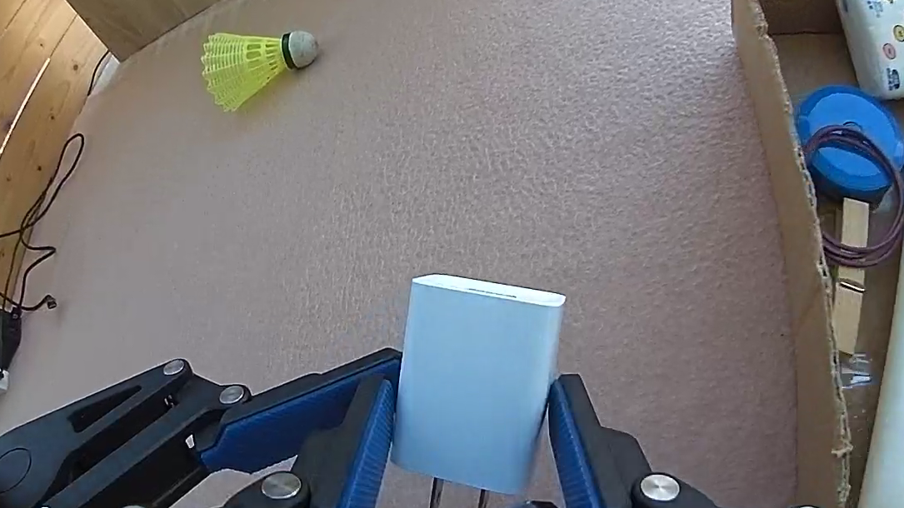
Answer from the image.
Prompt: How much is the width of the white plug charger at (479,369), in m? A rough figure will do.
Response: 0.03 m

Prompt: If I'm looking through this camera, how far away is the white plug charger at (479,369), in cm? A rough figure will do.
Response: 11 cm

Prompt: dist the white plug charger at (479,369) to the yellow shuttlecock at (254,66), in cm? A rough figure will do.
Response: 31 cm

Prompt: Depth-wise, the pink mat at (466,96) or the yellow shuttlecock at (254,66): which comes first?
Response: the pink mat

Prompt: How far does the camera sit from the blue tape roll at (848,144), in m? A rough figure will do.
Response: 0.15 m

